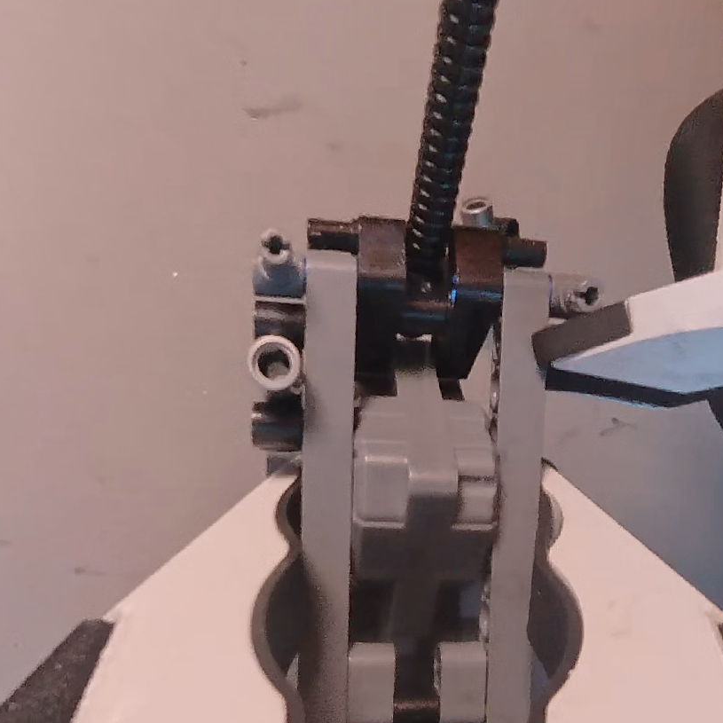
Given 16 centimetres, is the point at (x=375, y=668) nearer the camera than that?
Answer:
Yes
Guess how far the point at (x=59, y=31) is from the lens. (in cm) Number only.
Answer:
17
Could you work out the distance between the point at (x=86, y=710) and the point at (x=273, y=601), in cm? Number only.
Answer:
3
